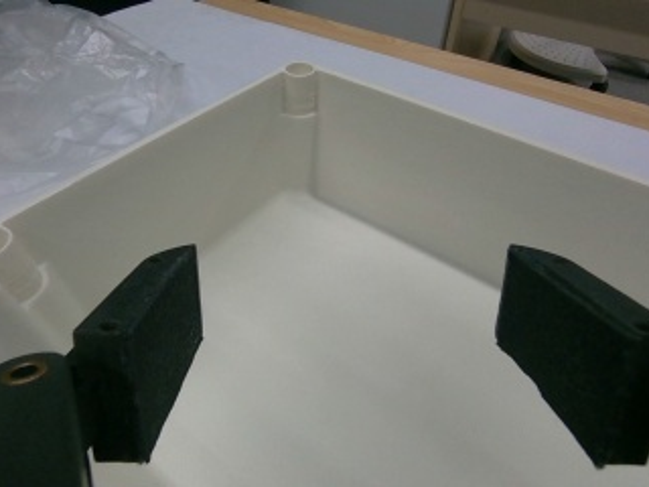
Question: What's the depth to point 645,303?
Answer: 7.7 in.

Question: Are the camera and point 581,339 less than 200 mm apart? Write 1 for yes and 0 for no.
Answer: 1

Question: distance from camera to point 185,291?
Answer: 3.5 in.

